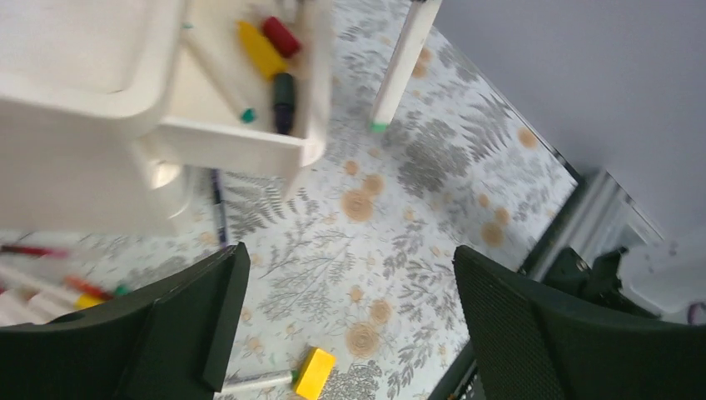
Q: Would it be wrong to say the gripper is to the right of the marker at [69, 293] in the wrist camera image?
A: No
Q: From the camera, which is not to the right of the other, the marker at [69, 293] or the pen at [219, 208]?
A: The marker
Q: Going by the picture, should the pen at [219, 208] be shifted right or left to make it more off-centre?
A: Left
